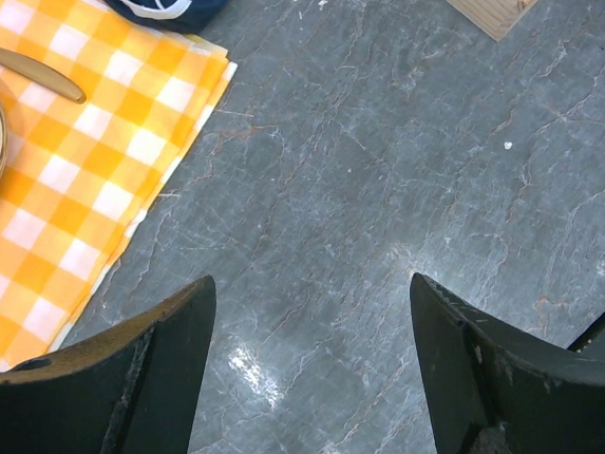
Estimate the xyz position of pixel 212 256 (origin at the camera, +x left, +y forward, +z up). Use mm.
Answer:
(70, 327, -23)

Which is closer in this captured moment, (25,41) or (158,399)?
(158,399)

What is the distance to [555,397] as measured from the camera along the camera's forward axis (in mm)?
56

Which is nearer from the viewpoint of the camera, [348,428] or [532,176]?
[348,428]

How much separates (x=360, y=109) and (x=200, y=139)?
13.6cm

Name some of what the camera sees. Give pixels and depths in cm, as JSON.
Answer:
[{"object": "desk", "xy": [396, 136], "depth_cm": 34.3}, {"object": "checked cloth", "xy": [79, 156], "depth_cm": 33.6}]

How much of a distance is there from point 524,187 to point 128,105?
332mm

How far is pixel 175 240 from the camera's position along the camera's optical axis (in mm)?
329

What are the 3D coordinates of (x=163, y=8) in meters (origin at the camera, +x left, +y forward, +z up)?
(0.118, 0.355, 0.185)

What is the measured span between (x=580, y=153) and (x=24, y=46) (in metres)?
0.476

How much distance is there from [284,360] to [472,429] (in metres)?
0.238

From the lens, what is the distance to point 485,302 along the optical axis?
0.319 m

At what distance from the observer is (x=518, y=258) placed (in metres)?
0.325

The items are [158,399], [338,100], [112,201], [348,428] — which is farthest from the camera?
[338,100]

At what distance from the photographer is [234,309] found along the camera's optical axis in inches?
12.58

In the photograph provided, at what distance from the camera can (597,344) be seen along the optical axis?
12.27 inches

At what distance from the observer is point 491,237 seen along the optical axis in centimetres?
32.8

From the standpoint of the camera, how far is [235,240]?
32.9 cm
